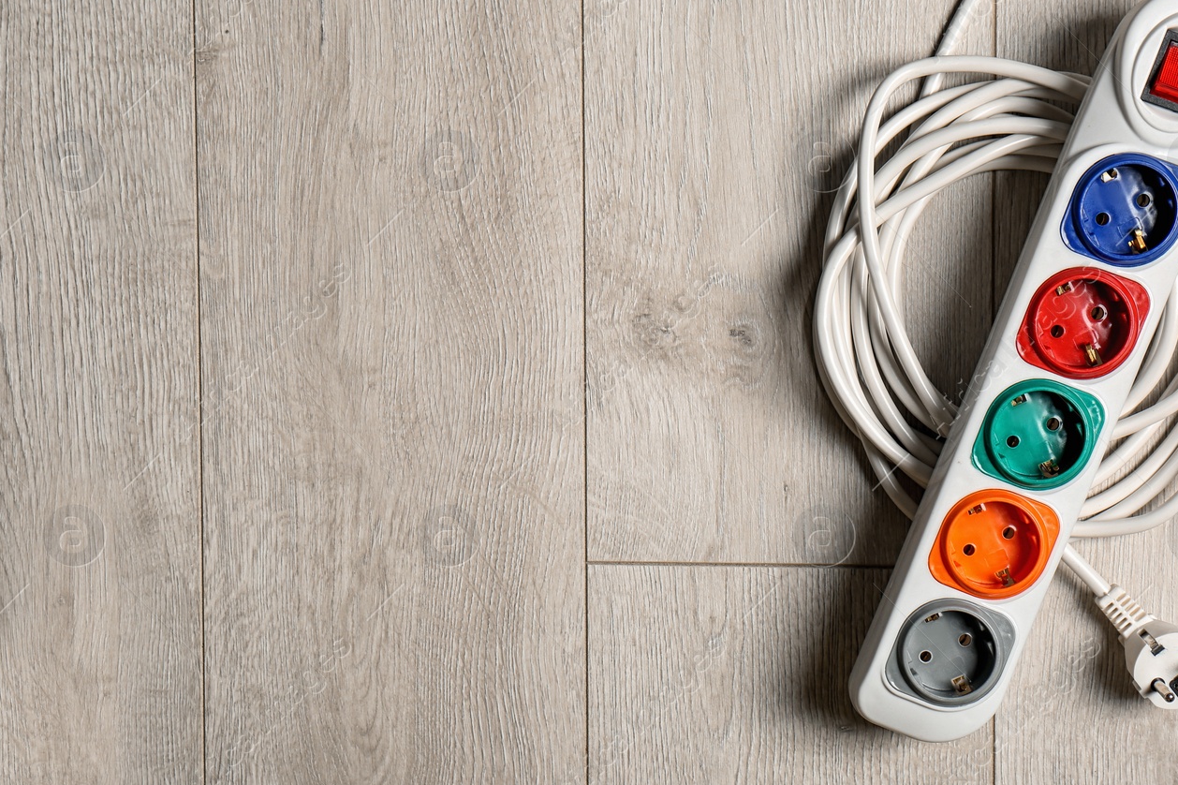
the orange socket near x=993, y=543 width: 5cm.
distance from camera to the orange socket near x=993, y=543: 46cm.
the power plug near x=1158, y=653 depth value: 47cm.
